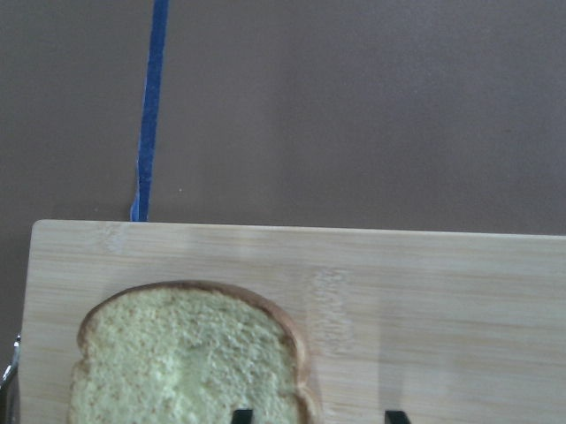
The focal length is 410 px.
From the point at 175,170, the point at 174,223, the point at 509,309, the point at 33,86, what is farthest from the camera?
the point at 33,86

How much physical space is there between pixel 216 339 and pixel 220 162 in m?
0.094

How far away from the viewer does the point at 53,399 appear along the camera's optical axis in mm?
211

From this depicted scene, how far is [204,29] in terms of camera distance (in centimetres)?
23.2

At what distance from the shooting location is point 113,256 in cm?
21.1

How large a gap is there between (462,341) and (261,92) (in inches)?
6.06

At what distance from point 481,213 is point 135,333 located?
16.5 cm

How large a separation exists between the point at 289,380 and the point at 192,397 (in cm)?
4.3

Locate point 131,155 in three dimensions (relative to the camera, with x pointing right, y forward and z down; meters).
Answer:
(-0.087, 0.234, -0.032)

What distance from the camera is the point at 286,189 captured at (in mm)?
210

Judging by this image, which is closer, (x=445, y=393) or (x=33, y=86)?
(x=445, y=393)

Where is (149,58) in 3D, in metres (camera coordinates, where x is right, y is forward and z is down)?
(-0.078, 0.238, -0.089)

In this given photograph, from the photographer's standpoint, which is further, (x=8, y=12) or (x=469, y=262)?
(x=8, y=12)

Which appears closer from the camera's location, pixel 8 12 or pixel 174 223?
pixel 174 223

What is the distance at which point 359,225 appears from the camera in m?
0.199

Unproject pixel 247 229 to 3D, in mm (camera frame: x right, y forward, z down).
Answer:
(-18, 196, 9)

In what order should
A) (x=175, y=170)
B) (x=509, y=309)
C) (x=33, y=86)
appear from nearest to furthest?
1. (x=509, y=309)
2. (x=175, y=170)
3. (x=33, y=86)

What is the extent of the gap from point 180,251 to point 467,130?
5.88 inches

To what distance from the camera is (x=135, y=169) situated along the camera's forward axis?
232 millimetres

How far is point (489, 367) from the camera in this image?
0.165m

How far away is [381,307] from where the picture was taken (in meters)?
0.177

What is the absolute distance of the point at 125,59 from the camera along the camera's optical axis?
242 millimetres

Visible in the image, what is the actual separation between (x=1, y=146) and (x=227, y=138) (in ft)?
0.502
